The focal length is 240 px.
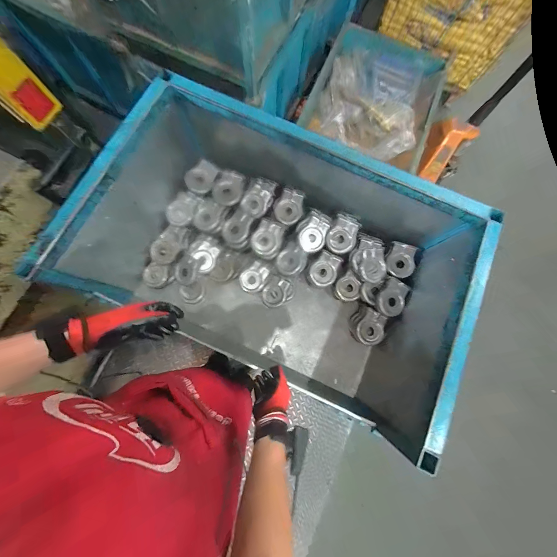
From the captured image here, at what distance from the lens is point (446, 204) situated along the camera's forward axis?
0.607 m

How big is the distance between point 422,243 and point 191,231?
81.7 centimetres

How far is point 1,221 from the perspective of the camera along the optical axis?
512 mm

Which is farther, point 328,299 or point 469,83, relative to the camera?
point 469,83

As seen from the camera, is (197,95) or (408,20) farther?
(408,20)

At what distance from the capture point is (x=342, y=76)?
4.822 feet

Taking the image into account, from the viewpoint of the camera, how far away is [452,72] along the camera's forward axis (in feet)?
5.183

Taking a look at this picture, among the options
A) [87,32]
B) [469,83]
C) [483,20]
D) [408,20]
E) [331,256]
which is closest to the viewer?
[331,256]

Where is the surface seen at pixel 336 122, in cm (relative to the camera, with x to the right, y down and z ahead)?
(35.3, -94.5, 144.8)

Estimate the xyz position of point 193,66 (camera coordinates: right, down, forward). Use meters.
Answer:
(-0.365, -0.906, 1.024)

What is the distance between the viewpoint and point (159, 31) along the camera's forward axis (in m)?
0.939

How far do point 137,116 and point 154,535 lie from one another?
0.775m

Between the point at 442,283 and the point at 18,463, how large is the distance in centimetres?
85.6

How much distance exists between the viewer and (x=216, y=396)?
587mm

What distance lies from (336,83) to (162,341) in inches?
70.53

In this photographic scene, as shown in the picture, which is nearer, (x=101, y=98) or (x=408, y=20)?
(x=408, y=20)

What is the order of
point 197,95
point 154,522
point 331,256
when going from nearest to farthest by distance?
point 154,522
point 197,95
point 331,256

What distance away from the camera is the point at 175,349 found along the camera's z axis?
112.5cm

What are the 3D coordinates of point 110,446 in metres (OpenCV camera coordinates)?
(-0.140, 0.140, 0.199)

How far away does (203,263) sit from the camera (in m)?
0.881

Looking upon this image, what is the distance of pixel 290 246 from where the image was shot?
2.810 feet

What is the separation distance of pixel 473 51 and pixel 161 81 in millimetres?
1906

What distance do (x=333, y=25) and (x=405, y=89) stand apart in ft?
2.349
